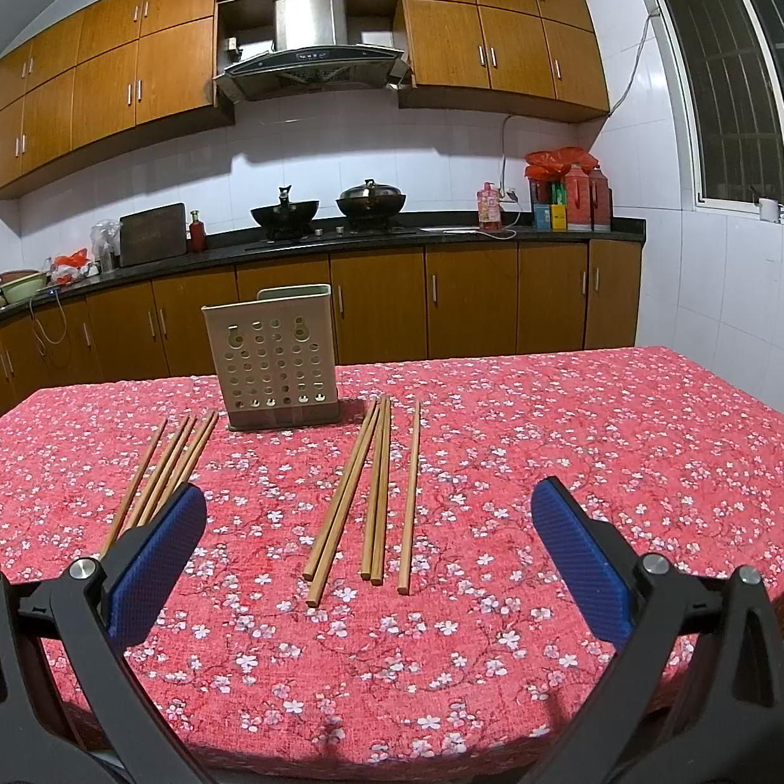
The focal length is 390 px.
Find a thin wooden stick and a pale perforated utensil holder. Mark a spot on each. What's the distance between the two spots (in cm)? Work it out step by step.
Thin wooden stick: at (414, 444), depth ≈ 37.1 cm
Pale perforated utensil holder: at (273, 352), depth ≈ 38.9 cm
Gap in the image plane ≈ 16.6 cm
Depth gap = 38.9 - 37.1 = 1.8 cm
Straight-line distance = √(gap in the image plane² + depth gap²) = √(16.6² + 1.8²) = 16.7 cm
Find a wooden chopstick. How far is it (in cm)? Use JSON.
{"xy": [156, 435], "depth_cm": 38.5}
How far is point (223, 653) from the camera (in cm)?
17.0
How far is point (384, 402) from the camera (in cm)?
45.3
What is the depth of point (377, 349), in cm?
162.0
